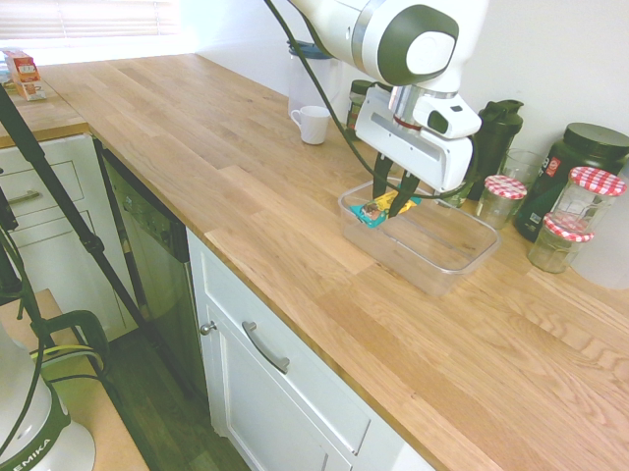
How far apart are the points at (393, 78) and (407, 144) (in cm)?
14.5
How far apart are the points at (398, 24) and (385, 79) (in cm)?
6.0
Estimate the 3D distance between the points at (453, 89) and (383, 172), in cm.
16.3
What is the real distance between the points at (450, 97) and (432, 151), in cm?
7.2
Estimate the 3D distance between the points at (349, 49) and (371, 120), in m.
0.166
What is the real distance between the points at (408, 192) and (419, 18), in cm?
26.7
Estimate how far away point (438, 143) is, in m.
0.521
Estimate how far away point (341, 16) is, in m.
0.451
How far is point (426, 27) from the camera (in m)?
0.403
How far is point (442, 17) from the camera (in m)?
0.414
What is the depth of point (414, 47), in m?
0.413
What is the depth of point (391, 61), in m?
0.420
